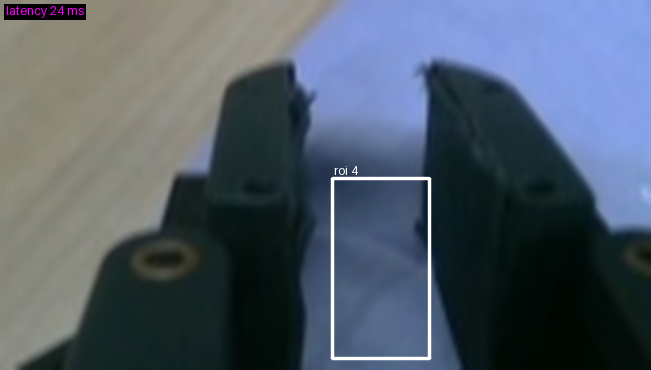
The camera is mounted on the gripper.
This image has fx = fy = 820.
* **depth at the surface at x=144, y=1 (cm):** 13.9
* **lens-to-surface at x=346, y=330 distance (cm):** 11.2
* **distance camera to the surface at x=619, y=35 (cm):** 14.1
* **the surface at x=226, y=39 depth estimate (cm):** 13.7
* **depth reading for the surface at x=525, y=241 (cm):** 7.2
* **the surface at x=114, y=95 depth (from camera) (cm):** 13.2
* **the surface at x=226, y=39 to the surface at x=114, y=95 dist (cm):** 2.1
